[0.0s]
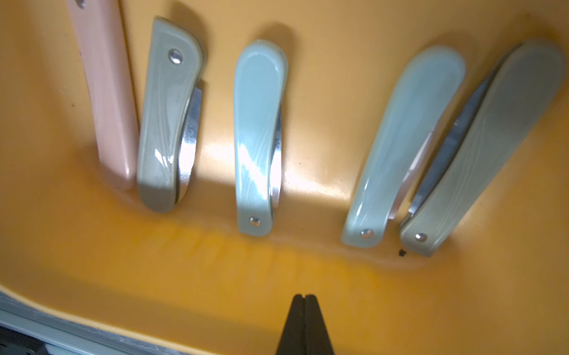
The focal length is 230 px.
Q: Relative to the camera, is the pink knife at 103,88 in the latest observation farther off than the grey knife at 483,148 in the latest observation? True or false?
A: true
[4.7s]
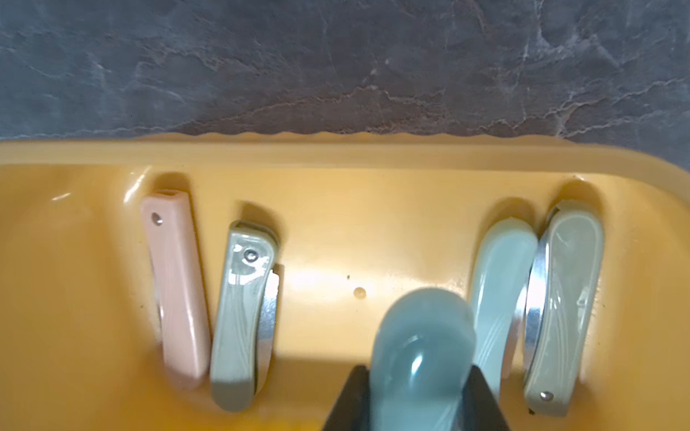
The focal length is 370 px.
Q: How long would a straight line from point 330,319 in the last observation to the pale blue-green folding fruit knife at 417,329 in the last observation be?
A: about 11.3 cm
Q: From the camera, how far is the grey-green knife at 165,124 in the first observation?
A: about 11.8 cm
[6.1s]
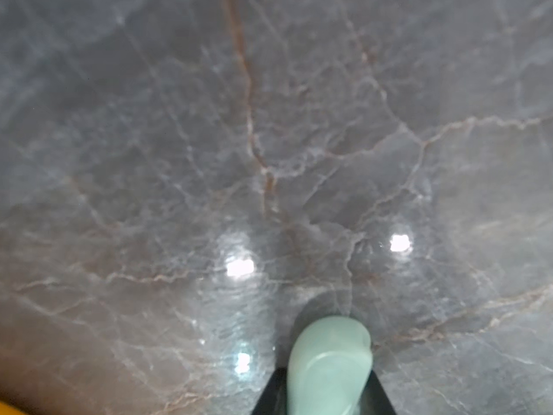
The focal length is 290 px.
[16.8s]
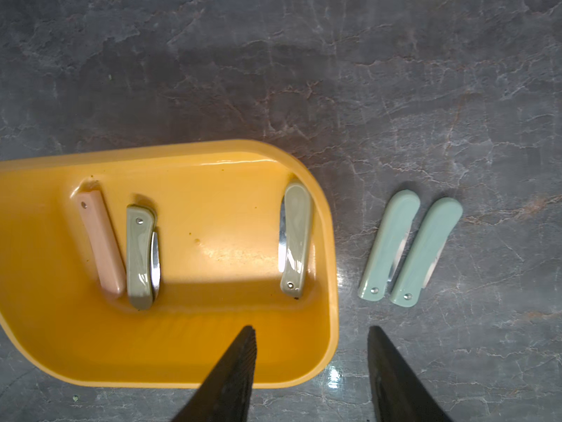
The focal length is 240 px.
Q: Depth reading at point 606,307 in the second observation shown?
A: about 15.0 cm
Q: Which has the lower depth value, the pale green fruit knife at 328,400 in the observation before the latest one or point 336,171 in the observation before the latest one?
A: point 336,171 in the observation before the latest one
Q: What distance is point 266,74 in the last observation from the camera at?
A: about 17.4 cm
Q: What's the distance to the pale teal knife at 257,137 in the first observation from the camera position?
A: about 10.8 cm
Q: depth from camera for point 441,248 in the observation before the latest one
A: about 6.6 cm
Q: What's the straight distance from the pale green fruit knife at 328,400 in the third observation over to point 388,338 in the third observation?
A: about 2.4 cm
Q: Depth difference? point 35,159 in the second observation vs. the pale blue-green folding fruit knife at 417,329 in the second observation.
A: about 4.1 cm
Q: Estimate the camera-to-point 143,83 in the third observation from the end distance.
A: about 17.3 cm
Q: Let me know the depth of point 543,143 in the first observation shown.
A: about 8.5 cm
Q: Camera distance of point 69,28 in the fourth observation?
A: about 19.1 cm
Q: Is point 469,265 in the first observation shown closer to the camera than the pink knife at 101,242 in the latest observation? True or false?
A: true
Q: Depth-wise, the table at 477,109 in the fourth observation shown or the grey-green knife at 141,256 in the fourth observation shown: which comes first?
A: the table
